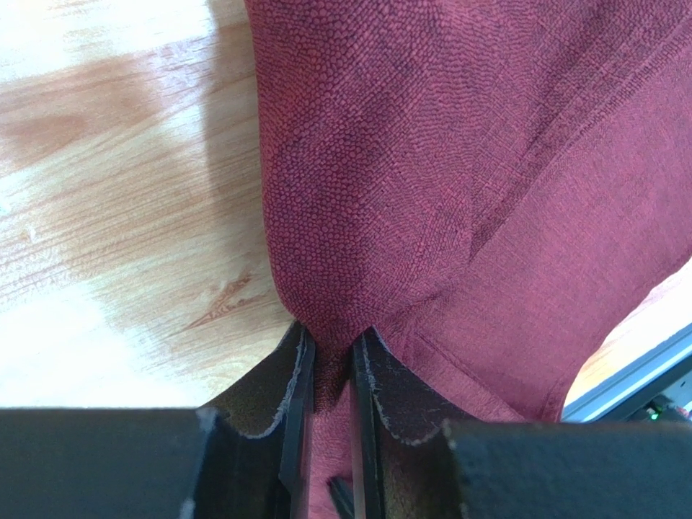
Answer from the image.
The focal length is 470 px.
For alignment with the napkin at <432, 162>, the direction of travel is right.
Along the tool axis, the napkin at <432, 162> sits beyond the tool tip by three centimetres.
